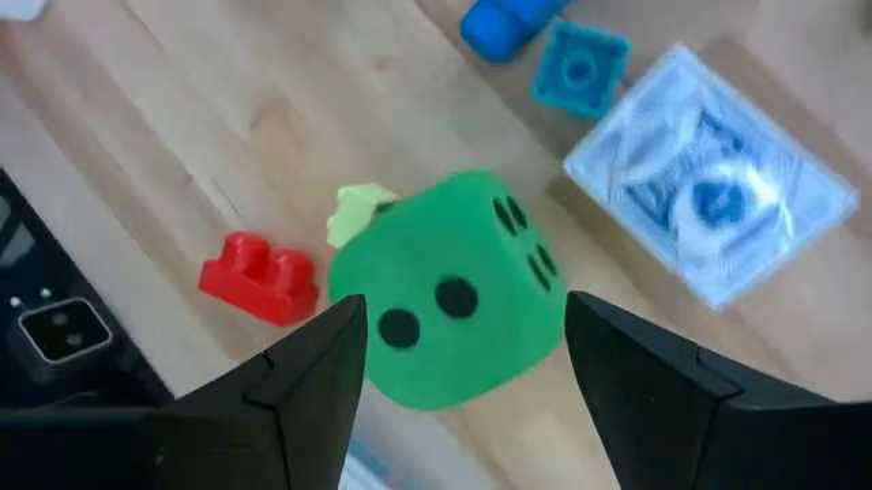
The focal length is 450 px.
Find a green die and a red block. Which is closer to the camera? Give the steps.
Green die: at (450, 267), depth: about 15.9 cm
Red block: at (259, 278), depth: about 25.7 cm
Compare the depths: 15.9 < 25.7
Answer: green die
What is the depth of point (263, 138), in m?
0.268
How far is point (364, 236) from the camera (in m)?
0.172
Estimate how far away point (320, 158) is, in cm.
25.7
